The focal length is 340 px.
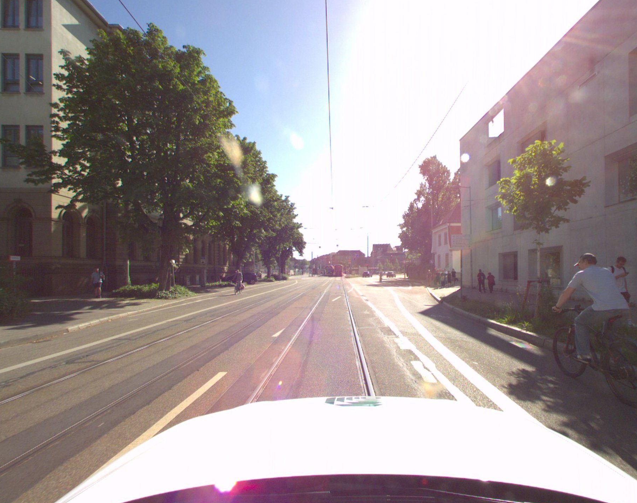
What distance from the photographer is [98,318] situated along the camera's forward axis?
13129mm

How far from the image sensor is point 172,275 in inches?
921

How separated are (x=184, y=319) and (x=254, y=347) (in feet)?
19.1

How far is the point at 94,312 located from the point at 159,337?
8733mm

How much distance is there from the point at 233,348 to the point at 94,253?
2406 cm

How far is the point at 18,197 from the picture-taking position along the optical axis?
22.5 metres

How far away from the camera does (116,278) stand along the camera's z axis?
26.5 meters

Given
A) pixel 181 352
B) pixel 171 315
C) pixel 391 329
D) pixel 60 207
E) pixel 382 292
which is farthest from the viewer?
pixel 382 292

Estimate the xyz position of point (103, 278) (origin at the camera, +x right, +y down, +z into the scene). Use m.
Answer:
(-12.51, 1.61, 21.31)

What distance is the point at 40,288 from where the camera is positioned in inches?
856

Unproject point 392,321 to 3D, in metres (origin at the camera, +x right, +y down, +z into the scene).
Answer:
(2.18, 2.03, 9.67)

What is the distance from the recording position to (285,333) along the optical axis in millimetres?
8605

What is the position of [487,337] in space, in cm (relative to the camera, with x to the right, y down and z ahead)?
(392, 197, 748)

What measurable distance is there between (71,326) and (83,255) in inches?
625

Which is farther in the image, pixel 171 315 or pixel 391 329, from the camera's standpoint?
pixel 171 315

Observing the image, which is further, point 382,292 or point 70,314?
point 382,292

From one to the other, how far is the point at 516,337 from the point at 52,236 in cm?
2544

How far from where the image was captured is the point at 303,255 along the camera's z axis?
66783 millimetres

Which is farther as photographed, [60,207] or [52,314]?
[60,207]

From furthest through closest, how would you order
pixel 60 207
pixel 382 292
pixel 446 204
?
1. pixel 446 204
2. pixel 382 292
3. pixel 60 207

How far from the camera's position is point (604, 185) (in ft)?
44.3

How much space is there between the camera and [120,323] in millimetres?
11937

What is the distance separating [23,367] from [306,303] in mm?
11151
